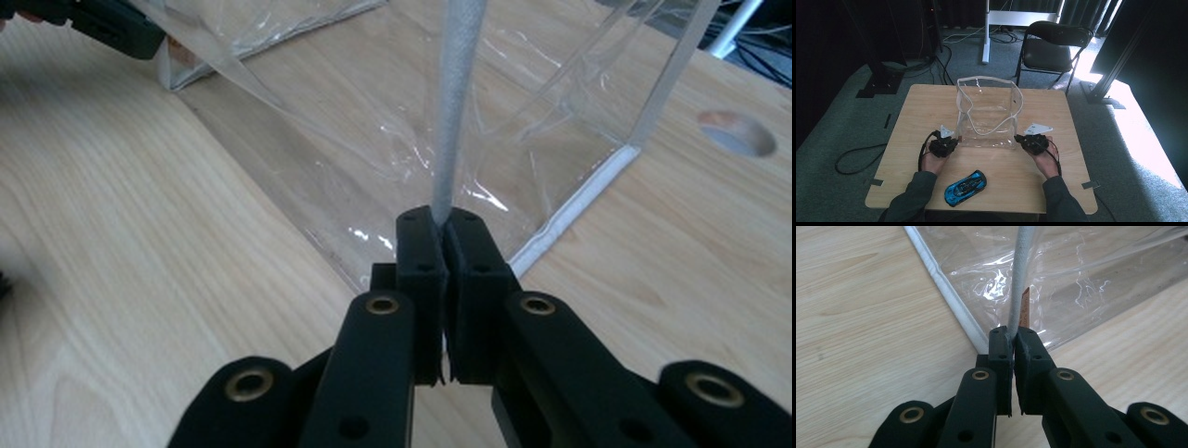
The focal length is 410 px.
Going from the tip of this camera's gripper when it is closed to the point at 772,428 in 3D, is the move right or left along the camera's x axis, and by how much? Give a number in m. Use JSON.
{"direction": "right", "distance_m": 0.039}

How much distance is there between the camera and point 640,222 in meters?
0.227

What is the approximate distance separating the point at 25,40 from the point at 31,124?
0.328 feet

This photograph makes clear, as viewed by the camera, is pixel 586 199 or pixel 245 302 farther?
pixel 586 199

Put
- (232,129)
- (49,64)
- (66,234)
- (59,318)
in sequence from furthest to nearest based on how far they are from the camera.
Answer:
(49,64)
(232,129)
(66,234)
(59,318)

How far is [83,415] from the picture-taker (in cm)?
15.7

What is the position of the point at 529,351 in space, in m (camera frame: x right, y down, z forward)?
(0.021, 0.020, 0.064)

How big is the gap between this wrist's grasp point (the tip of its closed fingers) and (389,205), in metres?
0.114

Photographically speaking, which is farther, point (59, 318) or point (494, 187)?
point (494, 187)

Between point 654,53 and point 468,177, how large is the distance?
226mm

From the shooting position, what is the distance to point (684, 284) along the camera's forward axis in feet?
0.673

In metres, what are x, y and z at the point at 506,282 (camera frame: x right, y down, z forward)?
(0.021, 0.011, 0.078)

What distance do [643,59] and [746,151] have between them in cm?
10.8

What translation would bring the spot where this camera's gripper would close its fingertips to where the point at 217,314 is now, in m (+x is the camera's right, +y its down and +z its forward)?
(-0.089, 0.035, 0.071)

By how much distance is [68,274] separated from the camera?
0.624 feet

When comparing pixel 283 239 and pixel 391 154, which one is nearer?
pixel 283 239

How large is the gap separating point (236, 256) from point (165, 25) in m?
0.152

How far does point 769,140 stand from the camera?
0.910 feet

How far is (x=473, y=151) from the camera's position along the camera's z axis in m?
0.254

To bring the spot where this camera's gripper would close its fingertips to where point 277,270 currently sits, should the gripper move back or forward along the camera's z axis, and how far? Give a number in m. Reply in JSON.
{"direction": "forward", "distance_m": 0.086}

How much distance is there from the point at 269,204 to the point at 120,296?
81 millimetres

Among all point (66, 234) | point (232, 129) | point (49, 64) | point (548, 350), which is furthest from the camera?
point (49, 64)

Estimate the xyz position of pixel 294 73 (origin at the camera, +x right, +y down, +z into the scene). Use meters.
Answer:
(-0.072, -0.107, 0.288)

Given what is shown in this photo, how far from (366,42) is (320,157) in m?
0.130

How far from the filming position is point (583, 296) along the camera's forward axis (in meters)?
0.198

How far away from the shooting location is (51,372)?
0.165 m

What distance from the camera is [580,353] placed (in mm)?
61
